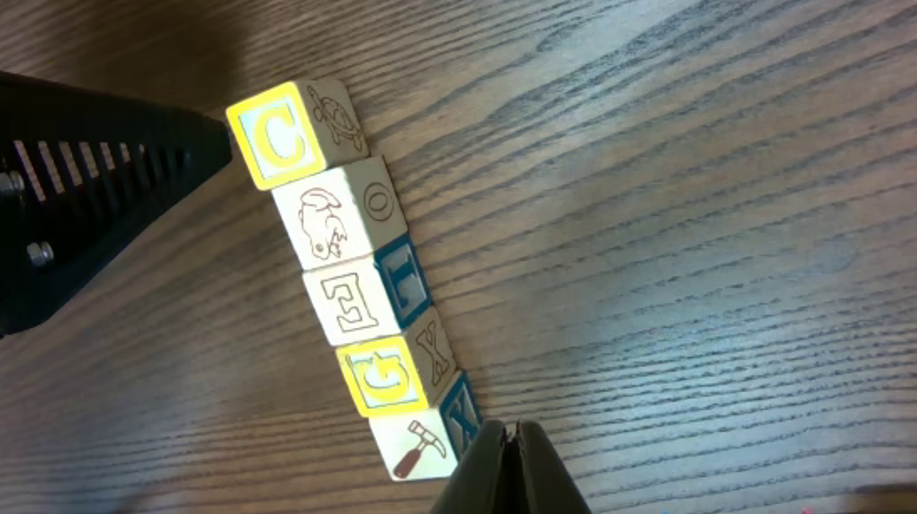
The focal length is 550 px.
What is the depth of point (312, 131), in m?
0.175
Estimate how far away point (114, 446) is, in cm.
29.4
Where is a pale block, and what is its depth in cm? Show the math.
Pixel: (369, 293)
Edges: (317, 316), (423, 275)
Size in the image = sqrt((423 - 317)^2 + (316 - 275)^2) = 114 px
Actual size ≈ 4.1 cm
Depth = focal length * actual size / size in the image = 550 * 4.1 / 114 = 19.8 cm
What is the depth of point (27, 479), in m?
0.323
